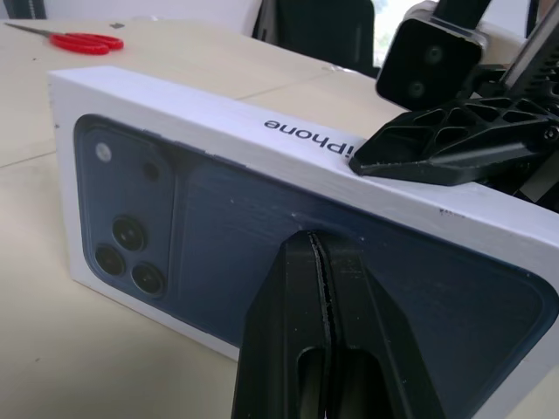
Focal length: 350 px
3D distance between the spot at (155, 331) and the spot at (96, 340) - 2.3 centimeters
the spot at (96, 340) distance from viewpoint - 14.1 centimeters
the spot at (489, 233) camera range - 8.7 centimeters
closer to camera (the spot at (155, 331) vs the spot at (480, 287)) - the spot at (480, 287)
